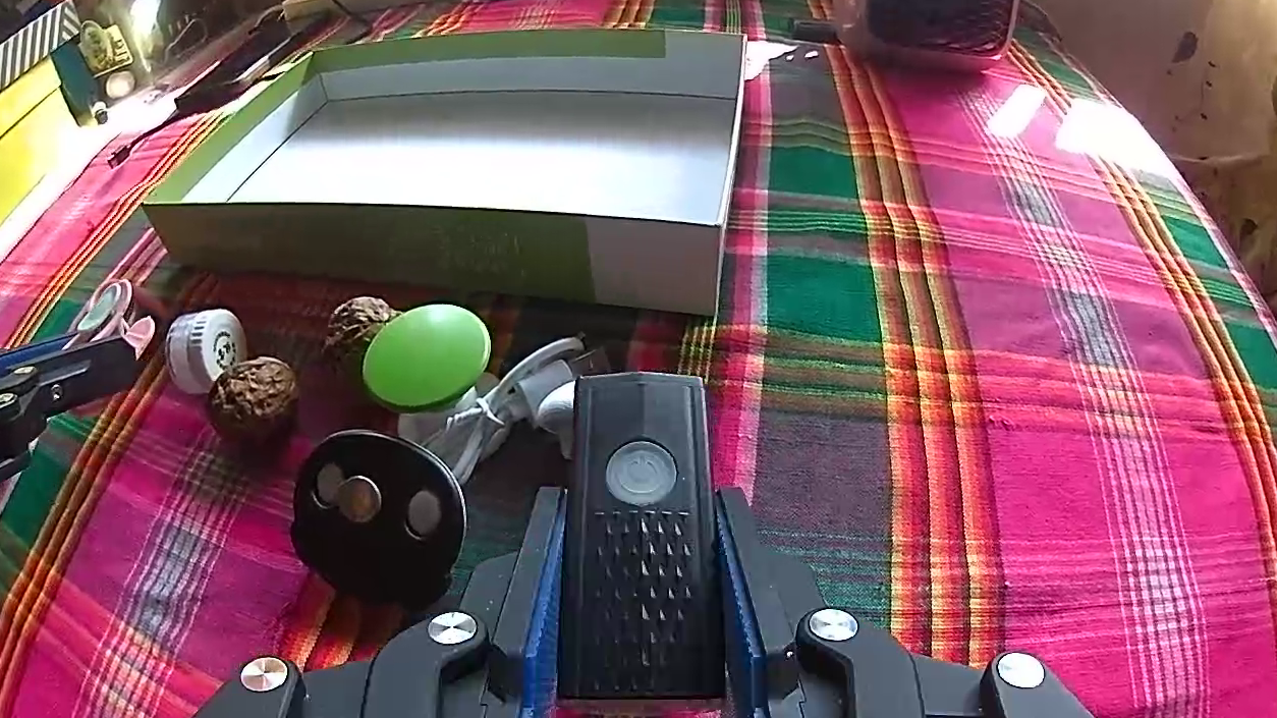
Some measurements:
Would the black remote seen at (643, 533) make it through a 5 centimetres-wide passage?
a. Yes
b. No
a
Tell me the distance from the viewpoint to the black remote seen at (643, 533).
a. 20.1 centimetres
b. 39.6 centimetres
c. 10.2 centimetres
c
